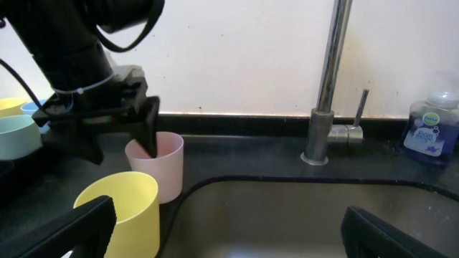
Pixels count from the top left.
Aim at the steel sink basin at (242, 218) image vertical direction ... Down
sensor-to-steel sink basin at (242, 218) distance ... 327 mm
the yellow cup at (130, 186) offset left or right of the fingertips ... Left 112 mm
L/R of the steel sink basin at (242, 218) w.r.t. gripper ... Right
